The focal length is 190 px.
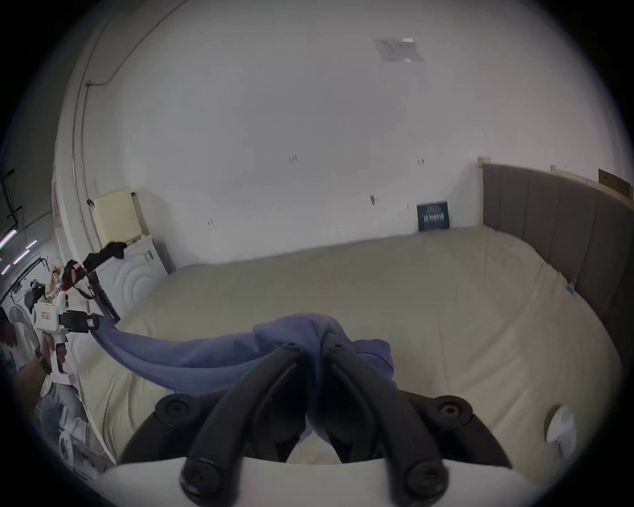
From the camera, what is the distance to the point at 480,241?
0.57 m

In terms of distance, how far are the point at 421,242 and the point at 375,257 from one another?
224 mm

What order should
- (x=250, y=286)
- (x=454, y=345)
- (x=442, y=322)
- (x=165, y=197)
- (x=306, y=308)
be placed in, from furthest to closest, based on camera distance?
(x=165, y=197) → (x=250, y=286) → (x=306, y=308) → (x=442, y=322) → (x=454, y=345)

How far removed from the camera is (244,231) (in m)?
1.07

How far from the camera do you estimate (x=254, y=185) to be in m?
0.94

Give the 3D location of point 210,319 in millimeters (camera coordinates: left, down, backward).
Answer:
(369, 226, -558)

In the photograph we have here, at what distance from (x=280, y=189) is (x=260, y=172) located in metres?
0.15

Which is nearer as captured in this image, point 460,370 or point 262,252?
point 460,370

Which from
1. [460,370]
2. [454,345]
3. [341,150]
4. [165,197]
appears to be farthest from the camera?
[165,197]

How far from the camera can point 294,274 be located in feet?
2.43

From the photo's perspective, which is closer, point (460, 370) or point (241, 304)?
point (460, 370)

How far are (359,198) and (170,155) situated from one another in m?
1.29

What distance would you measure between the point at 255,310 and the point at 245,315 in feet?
0.12

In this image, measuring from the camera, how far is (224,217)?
1.05 meters

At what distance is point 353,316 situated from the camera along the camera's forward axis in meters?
0.45

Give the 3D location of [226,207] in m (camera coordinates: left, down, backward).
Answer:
(0.546, -0.281, -1.022)

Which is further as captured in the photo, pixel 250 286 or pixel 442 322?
pixel 250 286

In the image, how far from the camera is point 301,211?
964mm

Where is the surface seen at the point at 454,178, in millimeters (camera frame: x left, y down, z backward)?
(-702, -385, -744)

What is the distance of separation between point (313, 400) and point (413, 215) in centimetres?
97.2

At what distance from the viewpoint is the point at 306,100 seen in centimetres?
71.6

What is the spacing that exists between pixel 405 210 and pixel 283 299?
2.378ft

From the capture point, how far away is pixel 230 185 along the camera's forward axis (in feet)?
3.15
